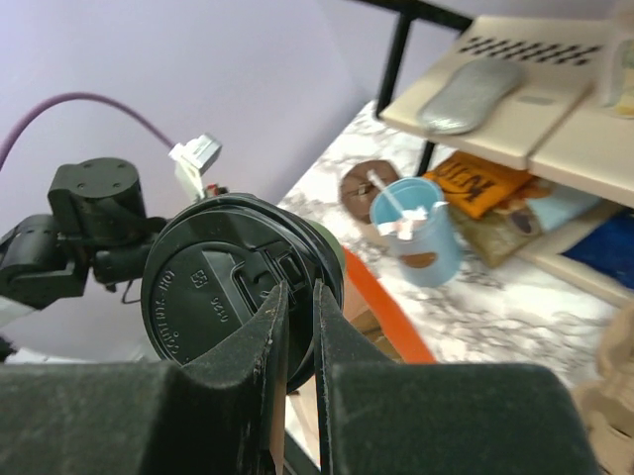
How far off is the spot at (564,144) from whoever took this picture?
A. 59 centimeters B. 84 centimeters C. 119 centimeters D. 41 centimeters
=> D.
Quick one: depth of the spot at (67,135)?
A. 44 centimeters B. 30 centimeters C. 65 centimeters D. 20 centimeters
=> C.
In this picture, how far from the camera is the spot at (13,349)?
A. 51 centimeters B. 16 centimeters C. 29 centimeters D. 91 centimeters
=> A.
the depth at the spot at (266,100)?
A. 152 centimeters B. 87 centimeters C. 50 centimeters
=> B.
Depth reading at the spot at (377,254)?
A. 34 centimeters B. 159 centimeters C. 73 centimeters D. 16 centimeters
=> C.
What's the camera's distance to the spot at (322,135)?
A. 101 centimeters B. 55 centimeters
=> A.
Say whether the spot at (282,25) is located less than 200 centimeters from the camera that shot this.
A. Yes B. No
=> A.
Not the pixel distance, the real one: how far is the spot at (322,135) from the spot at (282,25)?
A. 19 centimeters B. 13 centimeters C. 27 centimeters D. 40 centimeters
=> C.
